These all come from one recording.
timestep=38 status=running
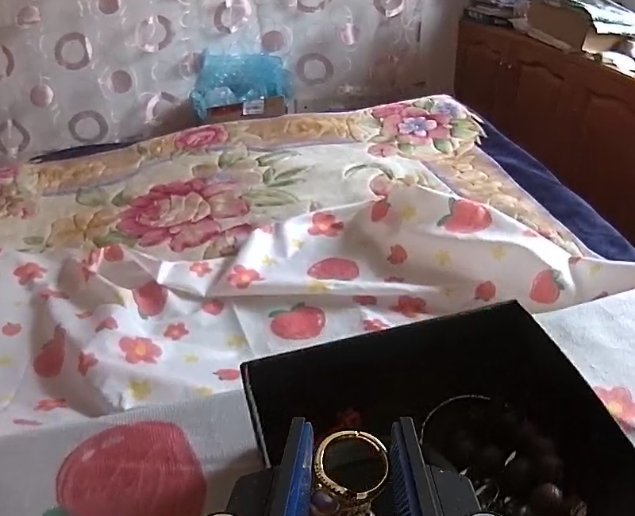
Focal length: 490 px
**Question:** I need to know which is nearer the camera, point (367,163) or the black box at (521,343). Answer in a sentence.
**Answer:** The closer one is the black box at (521,343).

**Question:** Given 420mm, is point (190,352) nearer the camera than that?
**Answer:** no

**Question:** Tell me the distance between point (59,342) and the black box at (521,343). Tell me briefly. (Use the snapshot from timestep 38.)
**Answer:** About 583mm apart.

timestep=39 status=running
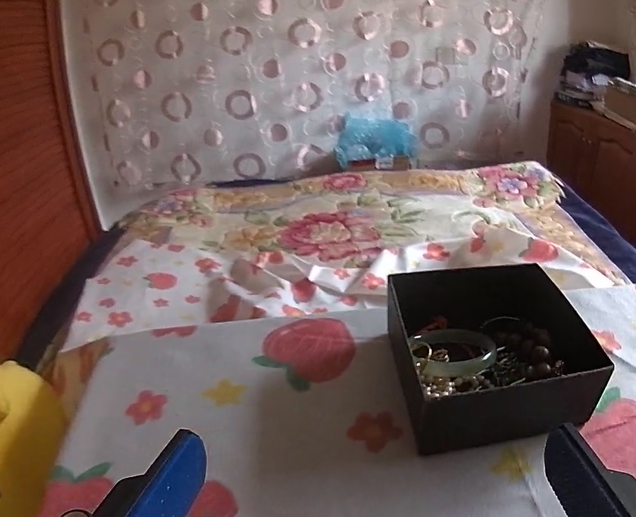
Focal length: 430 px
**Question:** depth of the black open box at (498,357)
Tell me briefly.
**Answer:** Somewhere near 284mm.

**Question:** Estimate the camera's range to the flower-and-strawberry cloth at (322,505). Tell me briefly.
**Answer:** About 215mm from the camera.

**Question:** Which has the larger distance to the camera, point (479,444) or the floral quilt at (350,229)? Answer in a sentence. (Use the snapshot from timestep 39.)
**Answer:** It's the floral quilt at (350,229).

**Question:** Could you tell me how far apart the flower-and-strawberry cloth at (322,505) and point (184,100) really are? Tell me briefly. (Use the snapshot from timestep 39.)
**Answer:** Looks like 2036mm.

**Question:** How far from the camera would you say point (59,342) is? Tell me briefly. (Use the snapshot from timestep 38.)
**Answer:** Looks like 582mm.

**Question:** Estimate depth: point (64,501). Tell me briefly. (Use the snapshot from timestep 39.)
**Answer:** Around 221mm.

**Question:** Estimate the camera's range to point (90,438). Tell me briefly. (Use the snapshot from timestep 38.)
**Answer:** Roughly 216mm from the viewpoint.

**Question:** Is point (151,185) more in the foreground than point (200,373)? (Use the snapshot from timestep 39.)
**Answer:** no

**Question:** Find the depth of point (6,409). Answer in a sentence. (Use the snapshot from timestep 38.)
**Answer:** Point (6,409) sits about 488mm away.

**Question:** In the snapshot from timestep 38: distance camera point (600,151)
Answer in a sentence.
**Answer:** The camera is 1383mm from point (600,151).

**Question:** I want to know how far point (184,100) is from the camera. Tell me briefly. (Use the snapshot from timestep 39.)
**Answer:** Looks like 1906mm.

